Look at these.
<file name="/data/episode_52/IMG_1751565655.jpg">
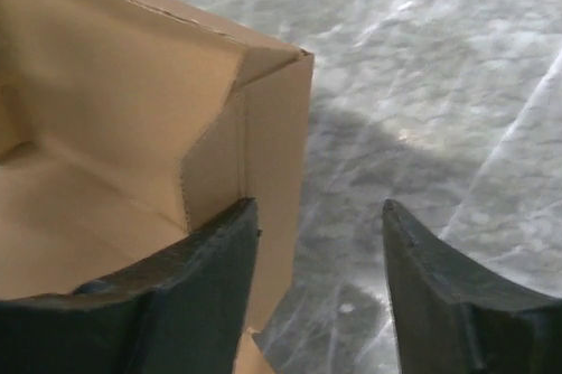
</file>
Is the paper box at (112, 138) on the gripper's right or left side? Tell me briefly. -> Should be left.
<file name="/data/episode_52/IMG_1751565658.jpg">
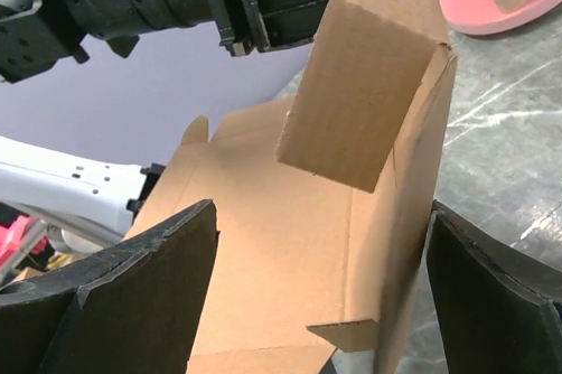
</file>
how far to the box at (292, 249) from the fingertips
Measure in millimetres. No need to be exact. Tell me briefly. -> Something like 87 millimetres.
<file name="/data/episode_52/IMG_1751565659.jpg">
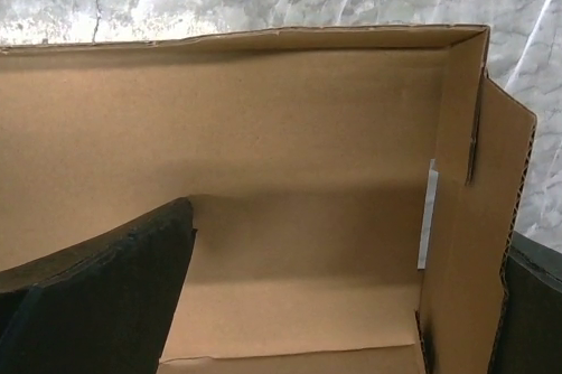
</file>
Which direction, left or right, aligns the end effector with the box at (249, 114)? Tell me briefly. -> My answer: left.
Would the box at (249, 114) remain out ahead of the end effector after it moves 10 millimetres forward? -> Yes
